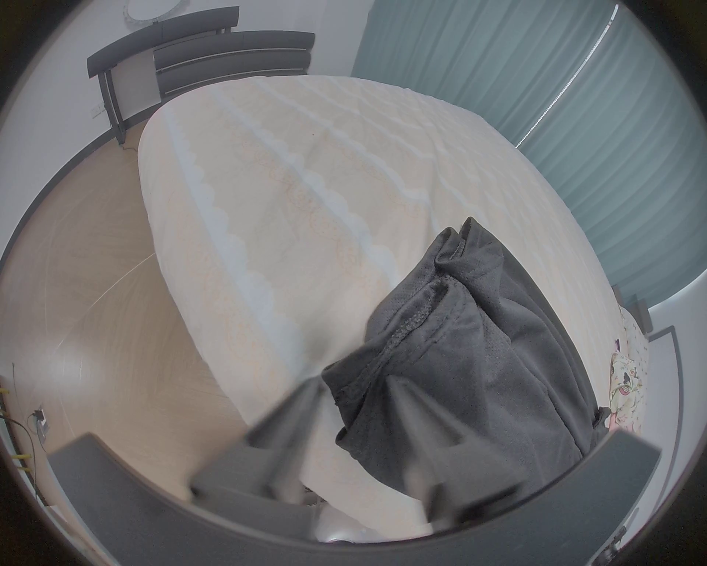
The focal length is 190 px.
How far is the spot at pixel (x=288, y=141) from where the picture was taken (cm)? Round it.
15 centimeters

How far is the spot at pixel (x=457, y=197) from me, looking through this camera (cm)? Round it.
19 centimeters

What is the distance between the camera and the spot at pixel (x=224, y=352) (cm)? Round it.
8 centimeters

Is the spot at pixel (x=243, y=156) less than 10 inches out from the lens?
Yep

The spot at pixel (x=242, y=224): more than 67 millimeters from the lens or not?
Yep

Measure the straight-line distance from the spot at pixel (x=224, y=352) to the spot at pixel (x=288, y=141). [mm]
183 millimeters

